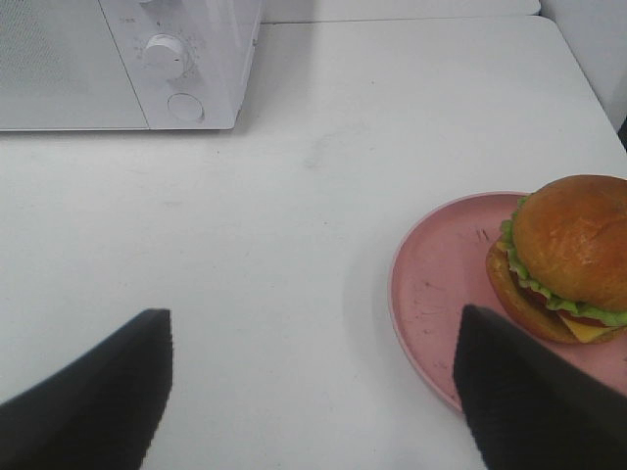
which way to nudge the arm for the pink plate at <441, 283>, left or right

Going by the photo, right.

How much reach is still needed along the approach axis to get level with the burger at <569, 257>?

Looks like 18.4 centimeters.

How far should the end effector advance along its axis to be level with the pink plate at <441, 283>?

About 25.0 centimeters along the axis.

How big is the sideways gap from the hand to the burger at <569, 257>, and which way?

Looks like 17.0 centimeters to the right.

